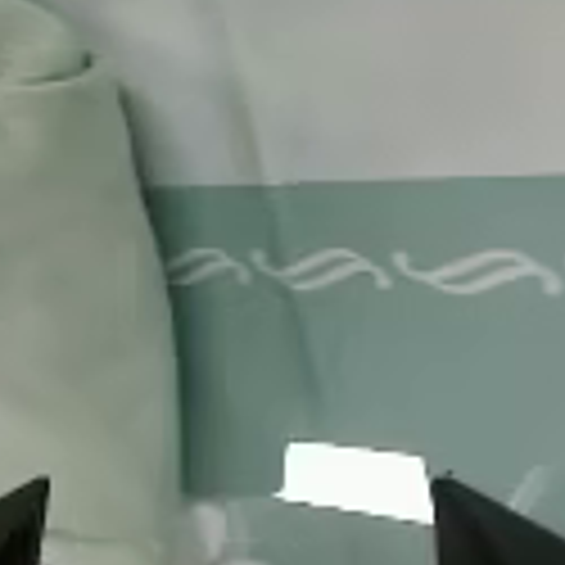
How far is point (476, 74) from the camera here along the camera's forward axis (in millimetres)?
191

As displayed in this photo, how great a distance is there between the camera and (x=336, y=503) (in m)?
0.250

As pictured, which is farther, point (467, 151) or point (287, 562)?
point (287, 562)

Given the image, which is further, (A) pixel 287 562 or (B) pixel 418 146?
(A) pixel 287 562

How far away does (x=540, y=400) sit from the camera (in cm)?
21.0

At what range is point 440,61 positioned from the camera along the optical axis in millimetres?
194

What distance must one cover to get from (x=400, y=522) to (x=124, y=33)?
128mm

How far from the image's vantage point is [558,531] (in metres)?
0.223

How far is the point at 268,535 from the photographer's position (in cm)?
26.8

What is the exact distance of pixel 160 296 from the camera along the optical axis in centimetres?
25.4

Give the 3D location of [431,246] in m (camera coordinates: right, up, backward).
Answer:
(0.030, 0.007, -0.210)

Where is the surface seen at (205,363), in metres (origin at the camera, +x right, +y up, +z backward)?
(-0.019, -0.020, -0.255)

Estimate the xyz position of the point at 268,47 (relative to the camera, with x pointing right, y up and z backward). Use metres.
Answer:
(-0.003, 0.048, -0.211)

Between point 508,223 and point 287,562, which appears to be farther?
point 287,562

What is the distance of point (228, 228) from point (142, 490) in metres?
0.078

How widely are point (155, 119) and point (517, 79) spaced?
0.277 ft

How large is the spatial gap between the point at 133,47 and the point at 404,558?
134 mm

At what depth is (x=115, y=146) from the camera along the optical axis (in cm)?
23.8

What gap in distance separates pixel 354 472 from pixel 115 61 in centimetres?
11.0

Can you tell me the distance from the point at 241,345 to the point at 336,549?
57 millimetres

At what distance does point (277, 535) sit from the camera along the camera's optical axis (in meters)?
0.266
